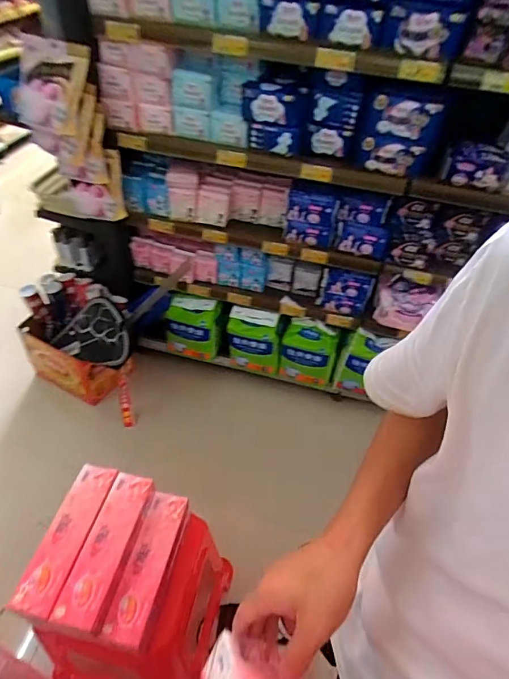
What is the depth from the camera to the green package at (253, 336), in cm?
163.7
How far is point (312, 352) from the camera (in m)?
1.578
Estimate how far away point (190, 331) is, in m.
1.643
